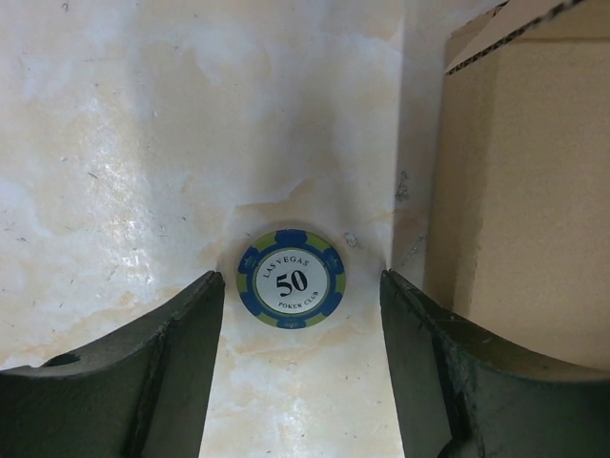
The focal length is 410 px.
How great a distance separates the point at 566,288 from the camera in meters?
0.155

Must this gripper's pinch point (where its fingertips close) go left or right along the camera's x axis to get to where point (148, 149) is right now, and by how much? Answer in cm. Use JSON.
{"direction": "left", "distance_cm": 5.1}

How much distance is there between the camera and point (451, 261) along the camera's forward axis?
0.151 metres

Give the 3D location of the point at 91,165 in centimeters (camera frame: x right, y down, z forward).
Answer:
(-7.2, -2.1, 13.8)

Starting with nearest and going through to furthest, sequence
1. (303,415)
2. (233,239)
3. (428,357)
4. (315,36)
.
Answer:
1. (428,357)
2. (315,36)
3. (233,239)
4. (303,415)

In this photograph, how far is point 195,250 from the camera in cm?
14.9

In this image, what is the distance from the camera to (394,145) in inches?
5.37

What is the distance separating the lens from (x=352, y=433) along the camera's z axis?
180 millimetres

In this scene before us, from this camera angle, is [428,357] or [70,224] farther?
[70,224]

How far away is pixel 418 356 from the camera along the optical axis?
0.329 ft

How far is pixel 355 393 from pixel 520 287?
7.8cm

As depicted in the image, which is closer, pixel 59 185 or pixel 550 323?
pixel 59 185

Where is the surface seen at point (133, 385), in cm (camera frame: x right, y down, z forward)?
(-2.9, 2.7, 7.0)

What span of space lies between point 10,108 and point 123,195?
4.4 centimetres

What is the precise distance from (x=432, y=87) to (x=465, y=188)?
0.118ft

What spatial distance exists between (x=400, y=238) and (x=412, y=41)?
65 mm

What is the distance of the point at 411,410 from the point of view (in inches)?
4.24

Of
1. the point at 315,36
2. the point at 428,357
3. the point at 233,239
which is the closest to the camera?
the point at 428,357

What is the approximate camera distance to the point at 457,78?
129mm

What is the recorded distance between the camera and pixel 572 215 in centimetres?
14.5

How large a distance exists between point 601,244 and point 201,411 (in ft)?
0.488

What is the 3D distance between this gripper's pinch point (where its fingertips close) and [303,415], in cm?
6.6

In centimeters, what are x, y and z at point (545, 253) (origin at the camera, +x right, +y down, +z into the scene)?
(8.8, 0.9, 15.0)

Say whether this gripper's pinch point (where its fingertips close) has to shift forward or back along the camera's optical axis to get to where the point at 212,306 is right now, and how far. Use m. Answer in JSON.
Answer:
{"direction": "back", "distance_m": 0.022}

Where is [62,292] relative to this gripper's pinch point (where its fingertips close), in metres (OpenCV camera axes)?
(-0.091, 0.005, 0.005)

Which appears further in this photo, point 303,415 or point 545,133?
point 303,415

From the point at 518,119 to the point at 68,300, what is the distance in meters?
0.173
